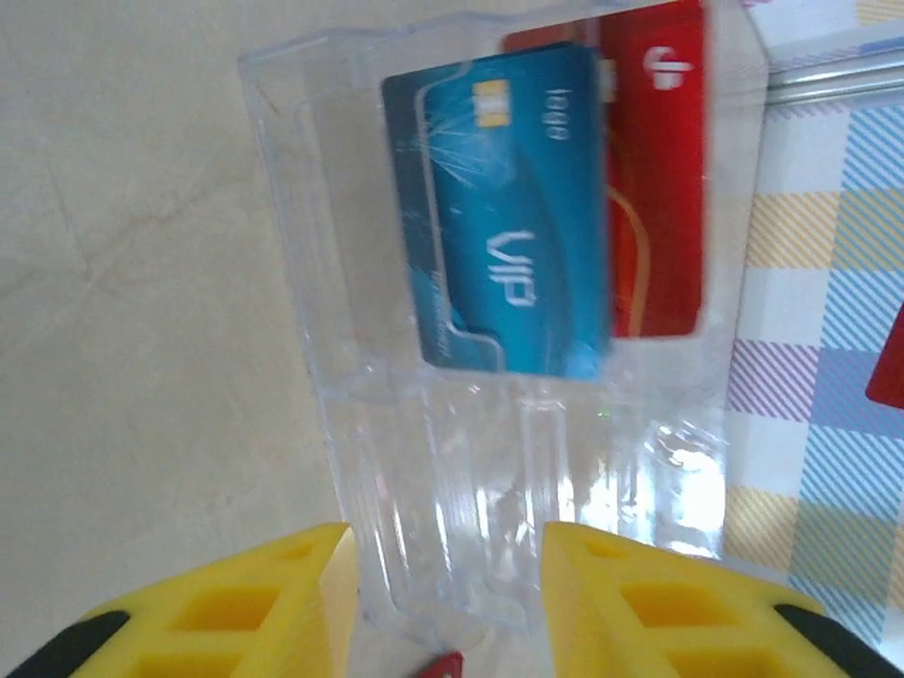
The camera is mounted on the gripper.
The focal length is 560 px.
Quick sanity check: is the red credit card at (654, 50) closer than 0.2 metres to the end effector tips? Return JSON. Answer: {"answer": true}
